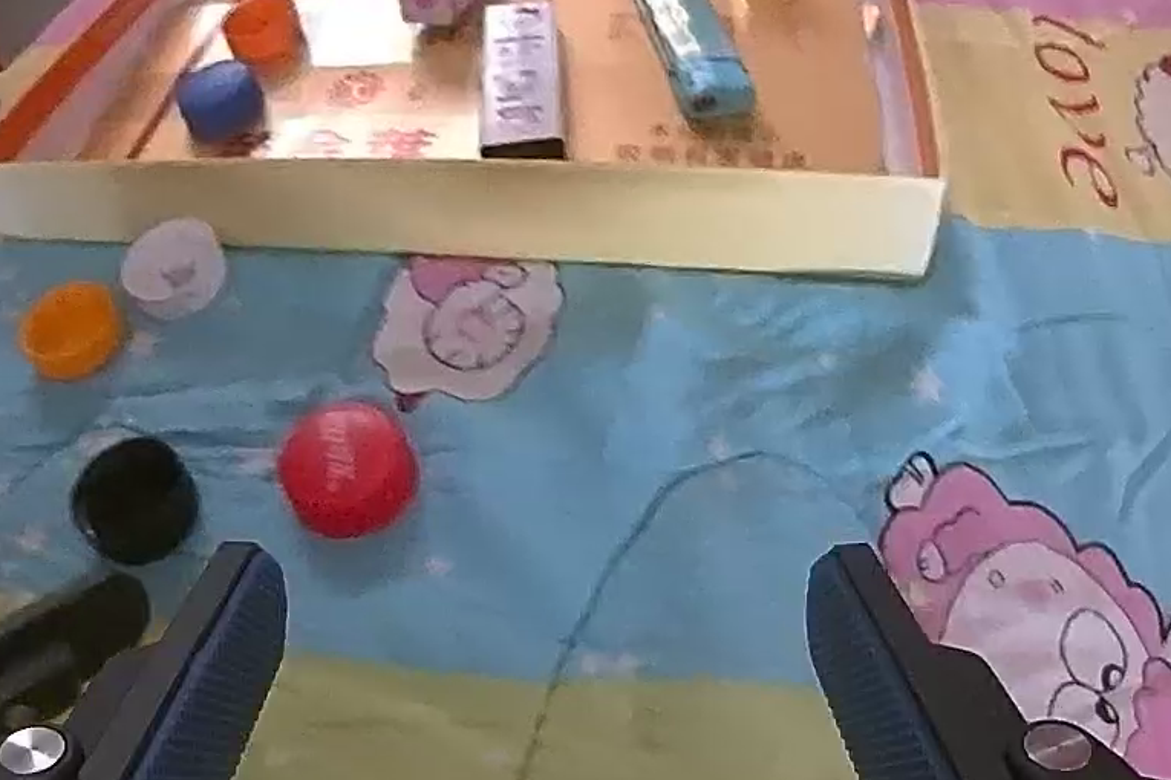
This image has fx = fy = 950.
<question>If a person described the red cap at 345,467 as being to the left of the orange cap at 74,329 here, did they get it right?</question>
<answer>no</answer>
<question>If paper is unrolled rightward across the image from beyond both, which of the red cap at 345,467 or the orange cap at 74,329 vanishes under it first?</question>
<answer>the orange cap</answer>
